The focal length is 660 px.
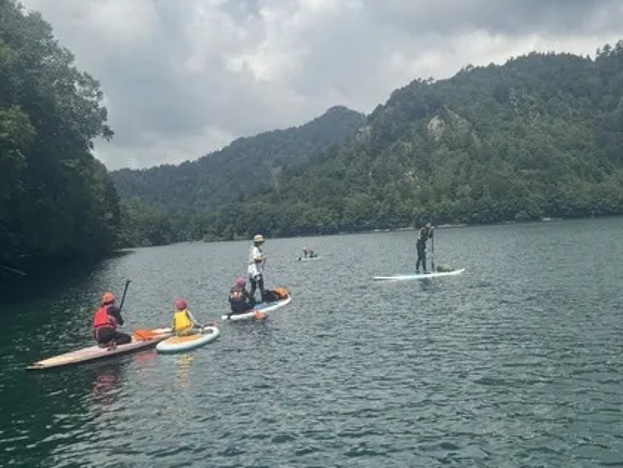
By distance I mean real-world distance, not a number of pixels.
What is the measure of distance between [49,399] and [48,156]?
60.6 m

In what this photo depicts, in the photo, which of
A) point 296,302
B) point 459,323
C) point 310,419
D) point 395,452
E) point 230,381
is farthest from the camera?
point 296,302

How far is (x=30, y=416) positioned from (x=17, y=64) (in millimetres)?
58902

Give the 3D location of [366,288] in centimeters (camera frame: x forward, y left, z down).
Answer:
(4508, -378, 368)

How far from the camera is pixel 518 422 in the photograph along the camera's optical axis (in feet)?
48.5

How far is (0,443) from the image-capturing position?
15883mm

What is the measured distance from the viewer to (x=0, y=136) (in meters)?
52.4

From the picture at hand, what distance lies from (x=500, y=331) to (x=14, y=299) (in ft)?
120

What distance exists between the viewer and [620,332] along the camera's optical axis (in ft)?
77.2

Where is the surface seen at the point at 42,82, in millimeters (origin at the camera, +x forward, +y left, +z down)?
(73530, 29710, -16804)

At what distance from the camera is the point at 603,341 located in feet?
73.1

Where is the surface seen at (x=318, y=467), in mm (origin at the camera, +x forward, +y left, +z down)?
(13201, -159, 4613)

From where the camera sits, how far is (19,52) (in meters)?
68.1

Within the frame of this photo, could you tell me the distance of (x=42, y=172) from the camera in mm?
75396

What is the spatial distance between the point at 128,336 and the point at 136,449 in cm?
1202

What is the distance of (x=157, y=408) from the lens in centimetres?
1832

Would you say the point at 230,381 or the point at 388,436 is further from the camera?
the point at 230,381

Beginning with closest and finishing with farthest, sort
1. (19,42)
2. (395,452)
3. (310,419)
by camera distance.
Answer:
(395,452), (310,419), (19,42)

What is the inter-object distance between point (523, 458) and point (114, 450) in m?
8.75

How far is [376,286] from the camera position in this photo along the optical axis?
45.4 metres

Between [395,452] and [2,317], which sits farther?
[2,317]

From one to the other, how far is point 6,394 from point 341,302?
2057 centimetres

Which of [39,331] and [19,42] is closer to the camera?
[39,331]
